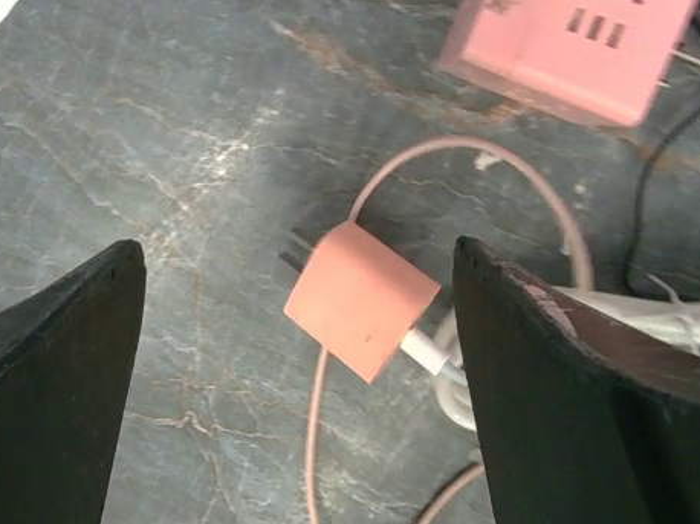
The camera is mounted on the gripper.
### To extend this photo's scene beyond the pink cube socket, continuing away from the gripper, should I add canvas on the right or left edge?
right

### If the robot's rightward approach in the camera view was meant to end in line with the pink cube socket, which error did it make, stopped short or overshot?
stopped short

